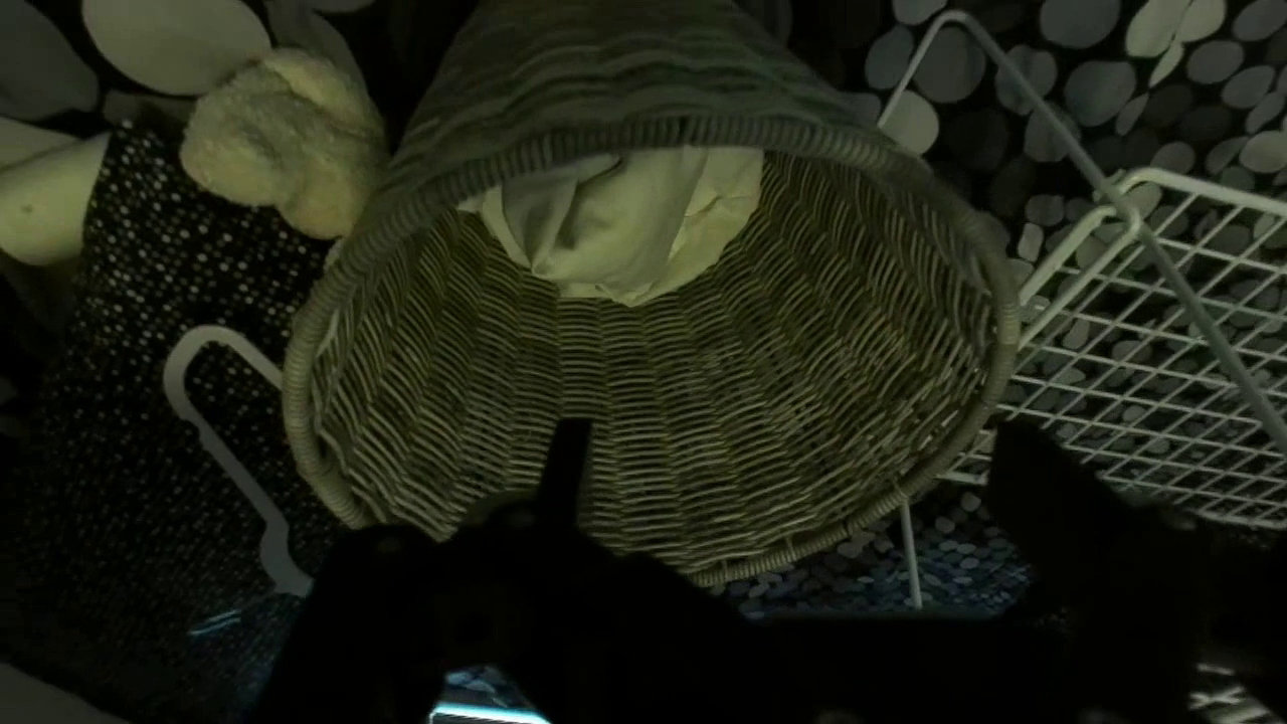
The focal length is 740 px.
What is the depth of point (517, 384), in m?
0.434
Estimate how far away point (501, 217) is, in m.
0.430
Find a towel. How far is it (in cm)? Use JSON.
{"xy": [633, 227], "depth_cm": 39.5}
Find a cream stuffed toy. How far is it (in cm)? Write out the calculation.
Pixel: (287, 142)
Edges: (260, 205), (325, 56)
Size in the image = sqrt((325 - 260)**2 + (205 - 56)**2) = 163 px
Physical size ~ 9.4 cm
Depth = focal length * physical size / size in the image = 740 * 9.4 / 163 = 42.7 cm
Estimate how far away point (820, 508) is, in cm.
38.0
